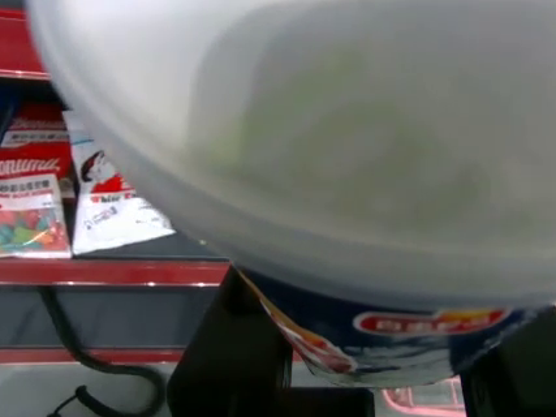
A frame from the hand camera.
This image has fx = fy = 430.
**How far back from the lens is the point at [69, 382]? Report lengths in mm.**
~1017 millimetres

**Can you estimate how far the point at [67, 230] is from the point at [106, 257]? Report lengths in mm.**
~71 millimetres

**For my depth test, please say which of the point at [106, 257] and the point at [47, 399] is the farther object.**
The point at [47, 399]

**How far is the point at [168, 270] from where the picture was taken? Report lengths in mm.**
~655 millimetres

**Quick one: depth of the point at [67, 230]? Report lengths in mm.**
~659 millimetres

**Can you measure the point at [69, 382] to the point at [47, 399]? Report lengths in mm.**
~51 millimetres

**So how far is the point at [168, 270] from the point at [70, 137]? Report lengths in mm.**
~248 millimetres

